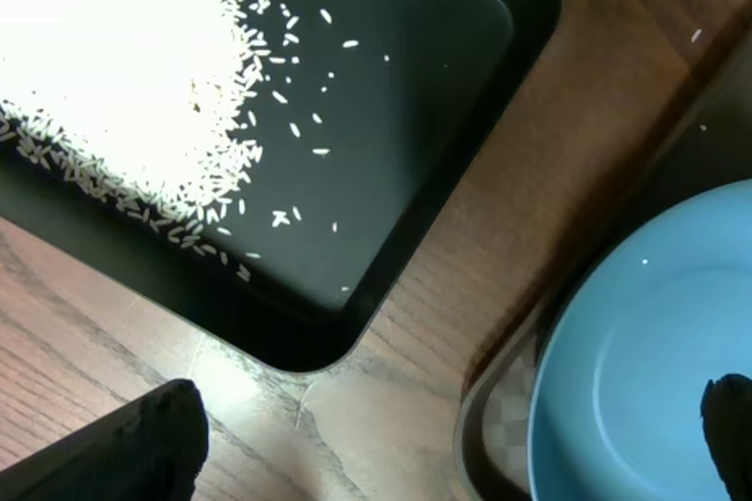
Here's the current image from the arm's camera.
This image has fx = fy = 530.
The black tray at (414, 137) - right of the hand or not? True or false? false
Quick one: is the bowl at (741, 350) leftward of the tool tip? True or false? false
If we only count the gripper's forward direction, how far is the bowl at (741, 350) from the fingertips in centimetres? 13.0 cm
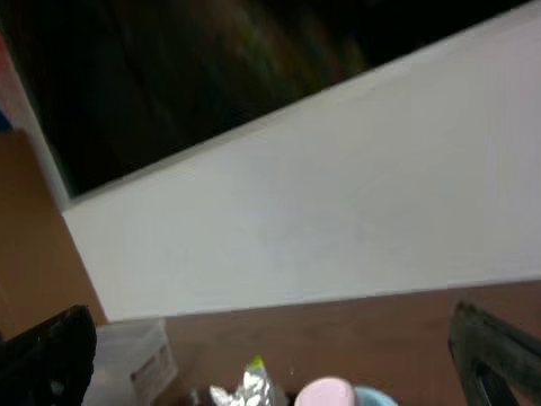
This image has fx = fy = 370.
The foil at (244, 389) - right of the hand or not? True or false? false
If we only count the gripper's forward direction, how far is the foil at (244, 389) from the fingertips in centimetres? 22.8 cm
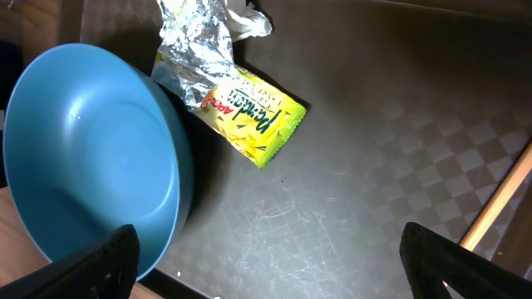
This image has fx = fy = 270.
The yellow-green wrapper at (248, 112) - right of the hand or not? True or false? false
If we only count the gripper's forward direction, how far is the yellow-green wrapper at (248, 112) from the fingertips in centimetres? 13.3 cm
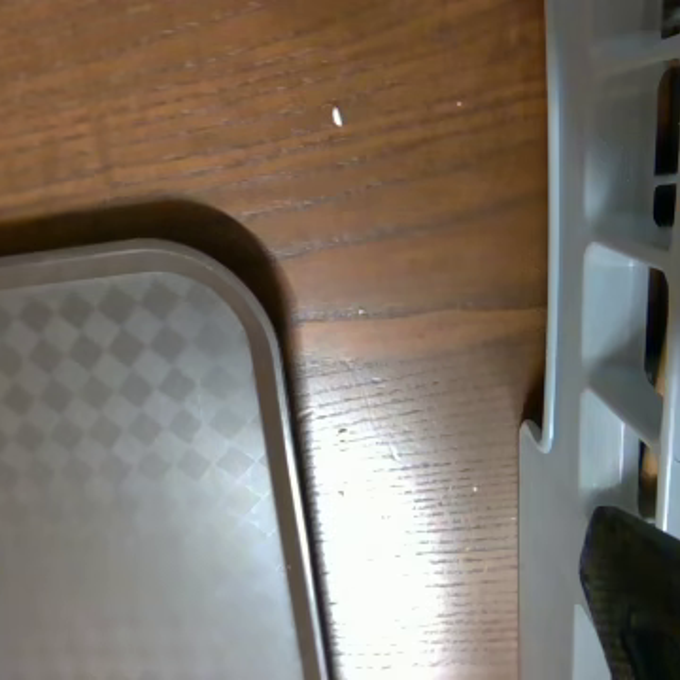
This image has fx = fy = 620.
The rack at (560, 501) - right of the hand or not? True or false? true
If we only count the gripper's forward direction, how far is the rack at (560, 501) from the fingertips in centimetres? 8.4 cm
